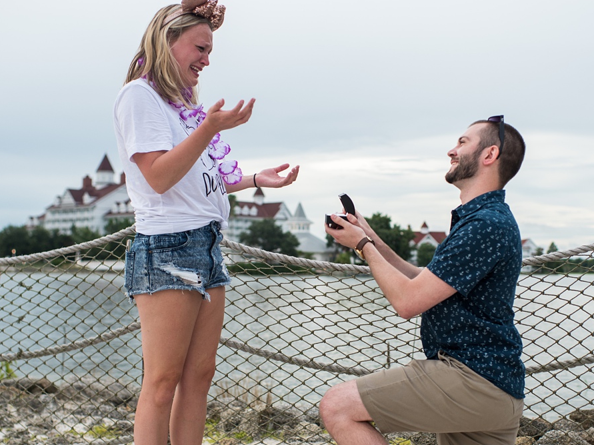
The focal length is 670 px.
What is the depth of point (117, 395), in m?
5.645
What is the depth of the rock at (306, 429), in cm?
401.2
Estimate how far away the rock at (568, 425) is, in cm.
433.6
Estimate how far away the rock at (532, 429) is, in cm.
416.4
